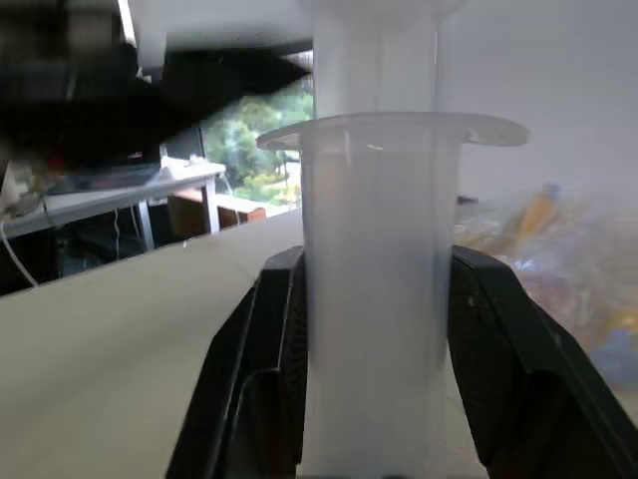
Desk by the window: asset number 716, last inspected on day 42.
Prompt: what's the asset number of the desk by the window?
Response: 716

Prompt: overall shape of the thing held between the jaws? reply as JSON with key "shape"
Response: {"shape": "cylinder"}

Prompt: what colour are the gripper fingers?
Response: The gripper fingers are black.

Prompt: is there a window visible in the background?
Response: yes, there is

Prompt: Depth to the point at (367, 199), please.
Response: 7.8 cm, roughly.

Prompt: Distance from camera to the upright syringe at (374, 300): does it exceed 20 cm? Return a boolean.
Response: false

